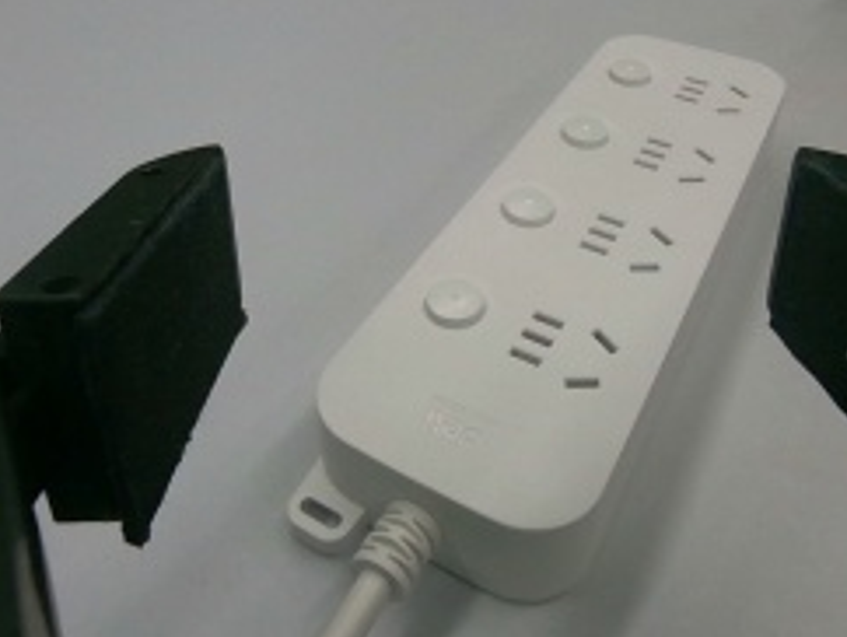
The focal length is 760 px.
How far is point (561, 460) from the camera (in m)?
0.155
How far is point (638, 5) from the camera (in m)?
0.388
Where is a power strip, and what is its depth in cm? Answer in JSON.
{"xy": [491, 379], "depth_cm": 17.1}
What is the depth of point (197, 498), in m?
0.183
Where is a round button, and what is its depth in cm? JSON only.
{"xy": [453, 299], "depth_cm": 18.6}
